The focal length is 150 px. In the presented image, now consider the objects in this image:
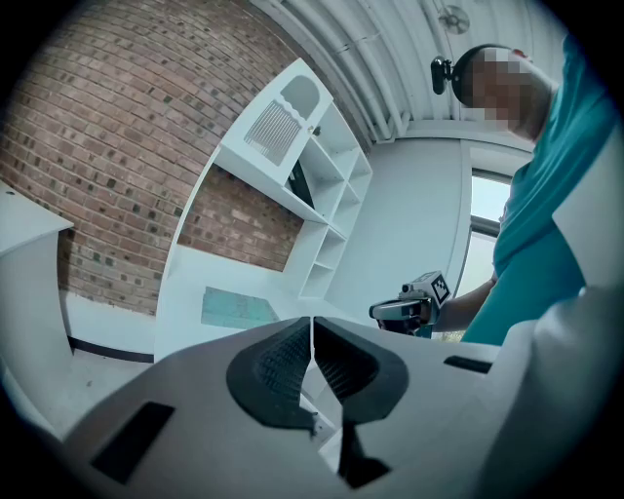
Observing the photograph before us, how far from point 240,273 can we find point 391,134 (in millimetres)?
1917

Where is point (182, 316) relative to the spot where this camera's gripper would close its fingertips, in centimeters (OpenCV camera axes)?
(-34.7, 12.6, 18.5)

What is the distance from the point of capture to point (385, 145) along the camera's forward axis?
4.868 feet

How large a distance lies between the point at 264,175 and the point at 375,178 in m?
1.34

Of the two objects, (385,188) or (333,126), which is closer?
(333,126)

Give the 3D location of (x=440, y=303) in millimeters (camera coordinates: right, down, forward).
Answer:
(272, 117, 242)

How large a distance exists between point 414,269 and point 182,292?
1365mm

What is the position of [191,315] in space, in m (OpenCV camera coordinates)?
(-0.329, 0.185, 0.318)

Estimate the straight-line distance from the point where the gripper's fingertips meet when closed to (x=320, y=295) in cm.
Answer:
105.6

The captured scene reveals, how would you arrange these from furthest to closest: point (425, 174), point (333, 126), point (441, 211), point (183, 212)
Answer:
point (425, 174)
point (441, 211)
point (333, 126)
point (183, 212)

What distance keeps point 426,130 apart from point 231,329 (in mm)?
2215

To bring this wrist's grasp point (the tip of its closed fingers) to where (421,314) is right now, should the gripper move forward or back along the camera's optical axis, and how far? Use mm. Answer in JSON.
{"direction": "forward", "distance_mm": 139}

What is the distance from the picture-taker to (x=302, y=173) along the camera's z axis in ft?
2.50

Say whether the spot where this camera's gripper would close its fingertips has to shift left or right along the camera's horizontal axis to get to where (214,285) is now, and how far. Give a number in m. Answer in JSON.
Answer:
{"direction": "left", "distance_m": 0.408}

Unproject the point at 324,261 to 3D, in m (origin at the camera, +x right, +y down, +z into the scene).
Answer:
(0.103, 0.109, 1.181)

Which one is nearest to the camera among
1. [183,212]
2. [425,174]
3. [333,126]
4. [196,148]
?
[183,212]

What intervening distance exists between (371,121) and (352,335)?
1.89 meters

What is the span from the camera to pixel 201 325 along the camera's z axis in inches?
12.13

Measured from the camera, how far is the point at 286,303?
742mm

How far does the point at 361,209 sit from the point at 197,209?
136.5 centimetres

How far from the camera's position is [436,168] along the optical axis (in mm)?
1075

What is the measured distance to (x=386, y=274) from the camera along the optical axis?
3.653 ft

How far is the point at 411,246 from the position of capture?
1058 mm

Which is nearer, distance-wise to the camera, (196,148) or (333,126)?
(196,148)

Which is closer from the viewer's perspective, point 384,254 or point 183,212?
point 183,212

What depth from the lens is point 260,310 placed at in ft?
1.56

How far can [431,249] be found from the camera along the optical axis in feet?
3.16
